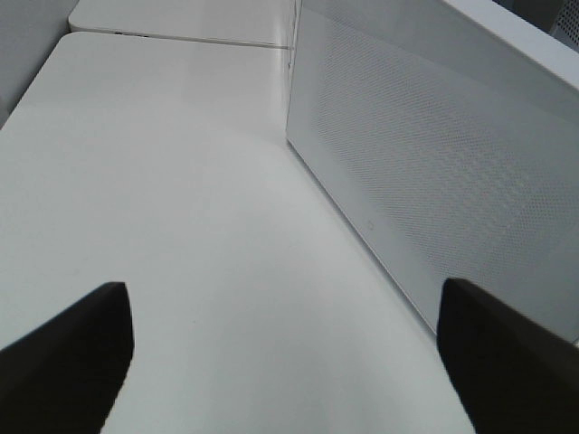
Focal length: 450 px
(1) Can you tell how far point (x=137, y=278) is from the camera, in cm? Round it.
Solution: 39 cm
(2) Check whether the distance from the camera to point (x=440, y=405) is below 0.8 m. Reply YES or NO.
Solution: YES
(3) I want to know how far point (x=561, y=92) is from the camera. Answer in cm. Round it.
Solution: 21 cm
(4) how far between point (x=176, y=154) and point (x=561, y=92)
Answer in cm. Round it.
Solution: 38 cm
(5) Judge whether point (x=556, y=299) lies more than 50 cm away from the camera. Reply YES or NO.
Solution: NO
